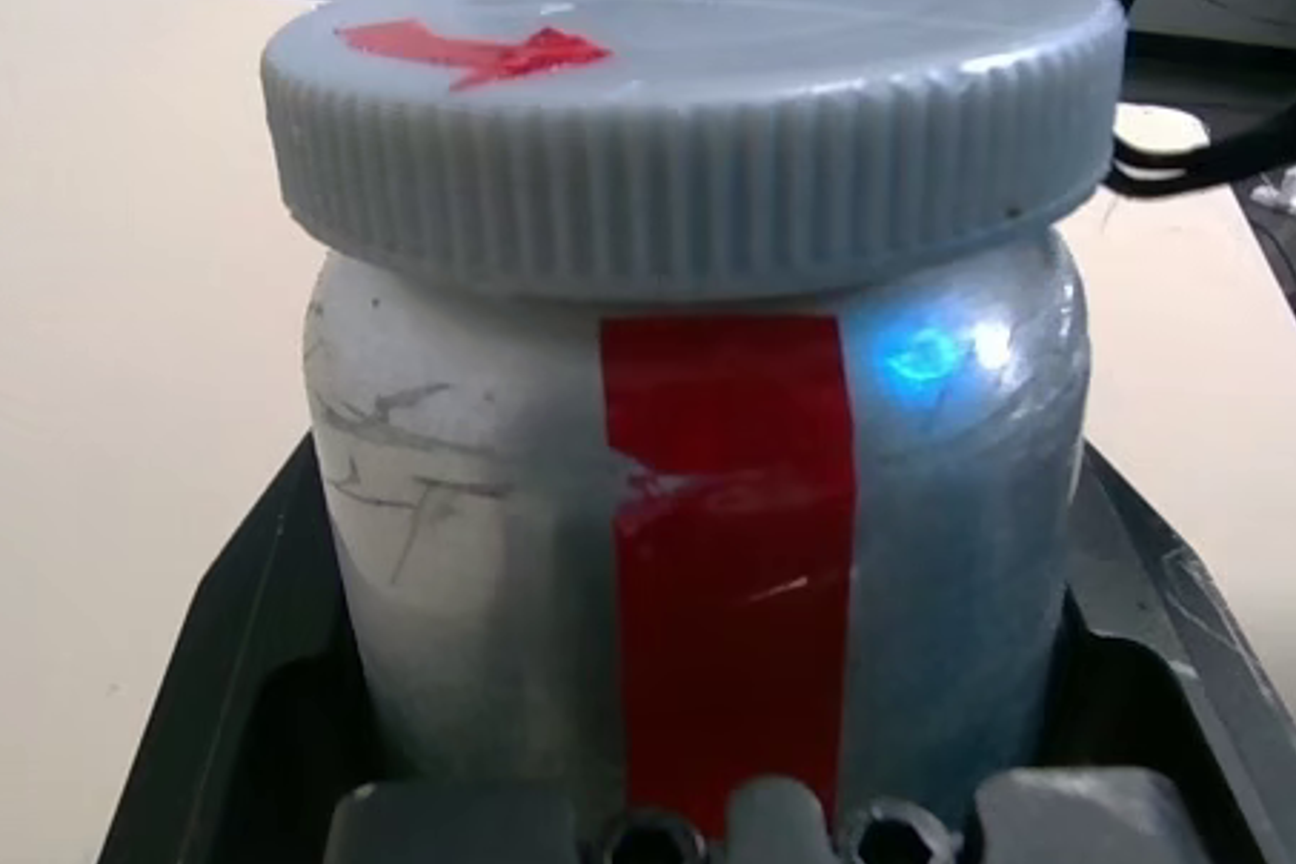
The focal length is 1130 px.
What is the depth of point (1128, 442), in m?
0.358
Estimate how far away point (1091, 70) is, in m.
0.067
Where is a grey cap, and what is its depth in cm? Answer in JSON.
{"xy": [690, 101], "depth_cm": 6.0}
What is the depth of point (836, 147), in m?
0.061
